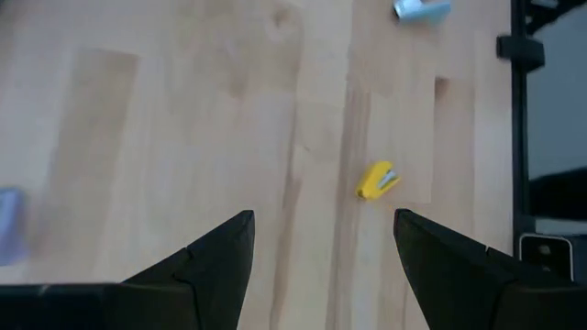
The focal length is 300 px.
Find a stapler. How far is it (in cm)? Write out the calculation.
Pixel: (378, 180)
Endpoints: (360, 197), (392, 166)
Size in the image = √((392 − 360)² + (197 − 166)²) = 45 px
Real size ≈ 4.0 cm
Depth = focal length × real size ÷ size in the image = 300 × 4.0 ÷ 45 = 26.7 cm
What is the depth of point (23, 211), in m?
0.222
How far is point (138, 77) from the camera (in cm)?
25.1
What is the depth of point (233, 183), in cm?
25.2
